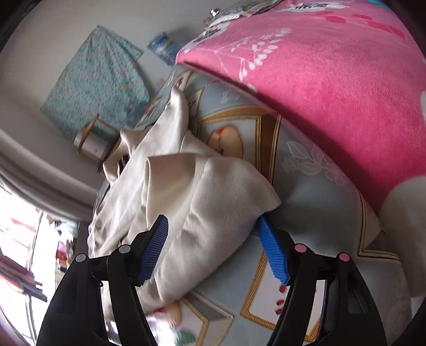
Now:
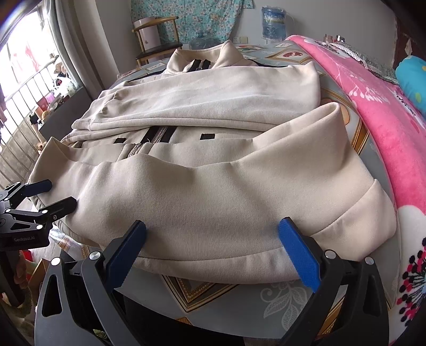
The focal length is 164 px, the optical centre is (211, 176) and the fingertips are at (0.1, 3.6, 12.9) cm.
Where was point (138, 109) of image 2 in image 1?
[110, 230]
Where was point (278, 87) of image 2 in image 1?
[161, 143]
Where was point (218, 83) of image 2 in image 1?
[133, 175]
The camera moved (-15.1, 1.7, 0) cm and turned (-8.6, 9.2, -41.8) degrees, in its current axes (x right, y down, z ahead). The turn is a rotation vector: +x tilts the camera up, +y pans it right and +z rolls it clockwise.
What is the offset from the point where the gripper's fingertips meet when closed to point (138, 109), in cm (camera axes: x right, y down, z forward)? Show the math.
Match in image 1: (110, 230)
Lens distortion: too large to triangulate
Depth: about 24.2 cm
Right of the camera: about -12.3 cm
Down from the camera: about -11.2 cm
Offset = (right, down, depth) - fingertips = (-12.3, -11.2, 24.2) - (0.1, 3.6, 12.9) = (-12.4, -14.8, 11.3) cm
Would the fingertips close on that exact spot? no
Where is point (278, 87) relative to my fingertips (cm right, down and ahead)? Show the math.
Match in image 1: (161, 143)
Lens distortion: too large to triangulate
Depth: about 21.0 cm
Right of the camera: about 10.3 cm
Down from the camera: about -13.6 cm
Offset = (right, down, depth) - fingertips = (10.3, -13.6, 21.0) - (0.1, 3.6, 12.9) = (10.2, -17.2, 8.1) cm
Would the fingertips close on that exact spot? no
